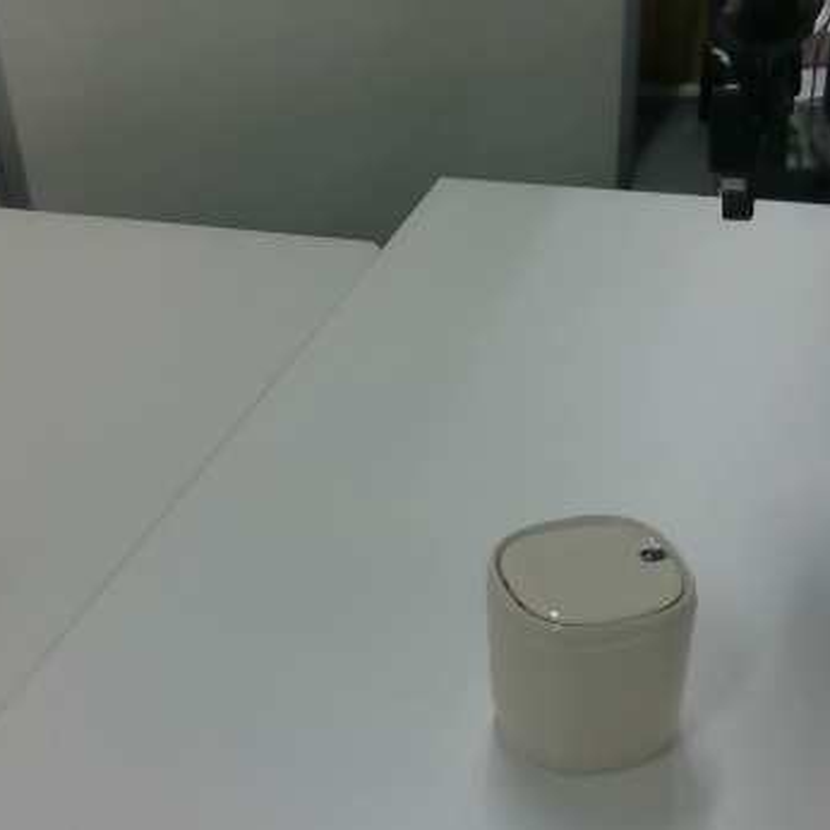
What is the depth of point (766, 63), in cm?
101.0
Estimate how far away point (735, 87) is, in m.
0.99
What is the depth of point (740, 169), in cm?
100.6
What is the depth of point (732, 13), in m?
0.98
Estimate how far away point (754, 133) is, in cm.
101.9
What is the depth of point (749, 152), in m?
1.02
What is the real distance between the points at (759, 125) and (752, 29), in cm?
6.6
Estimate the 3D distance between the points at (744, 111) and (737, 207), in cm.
7.8
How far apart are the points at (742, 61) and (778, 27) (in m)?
0.03
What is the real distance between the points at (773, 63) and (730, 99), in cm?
6.9
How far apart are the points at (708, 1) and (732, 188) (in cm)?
12.7
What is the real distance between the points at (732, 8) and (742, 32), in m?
0.02
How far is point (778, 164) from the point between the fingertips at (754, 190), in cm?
4.4
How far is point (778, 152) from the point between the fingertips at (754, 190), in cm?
4.6
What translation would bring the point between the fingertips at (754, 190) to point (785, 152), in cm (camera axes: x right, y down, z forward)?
2.8, -3.3, 1.7
